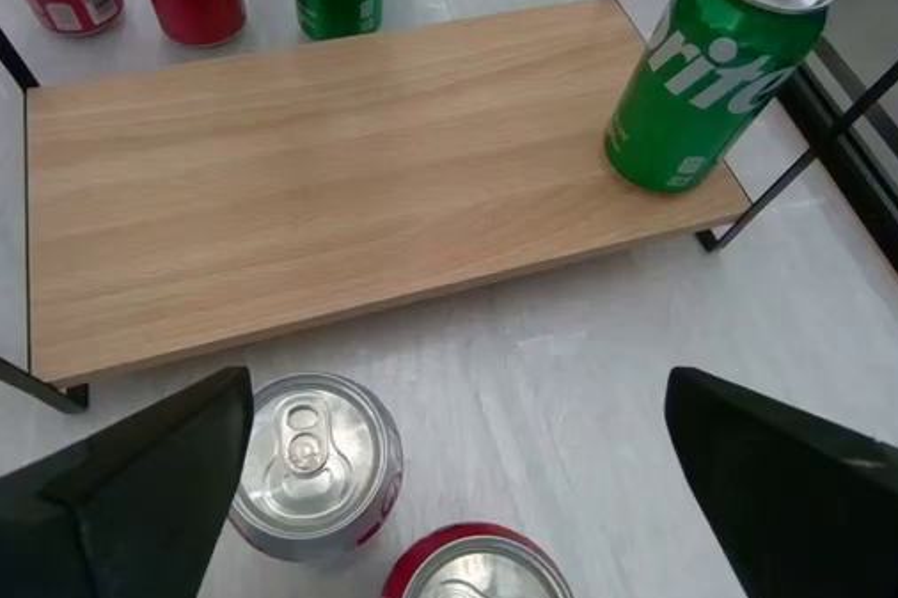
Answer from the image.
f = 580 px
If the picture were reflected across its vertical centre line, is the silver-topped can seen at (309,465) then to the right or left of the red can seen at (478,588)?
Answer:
right
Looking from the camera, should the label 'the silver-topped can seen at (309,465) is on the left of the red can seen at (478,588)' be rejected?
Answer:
no
